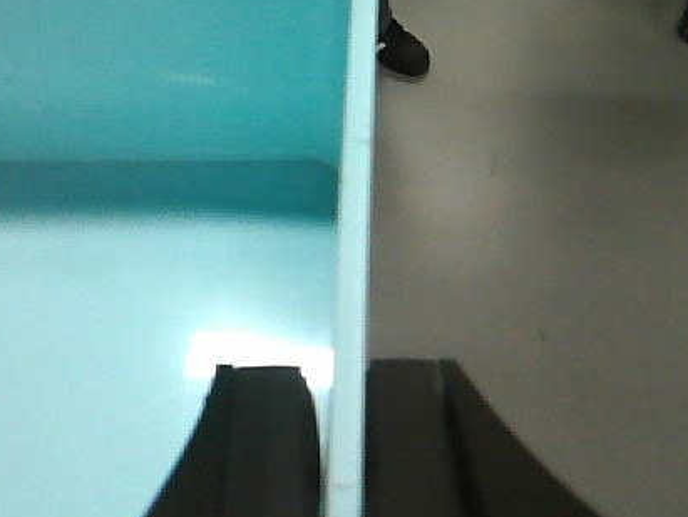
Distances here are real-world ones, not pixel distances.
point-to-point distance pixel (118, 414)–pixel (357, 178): 0.122 m
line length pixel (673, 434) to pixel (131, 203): 1.188 m
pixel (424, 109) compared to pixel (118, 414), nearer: pixel (118, 414)
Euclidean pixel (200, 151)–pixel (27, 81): 0.053 m
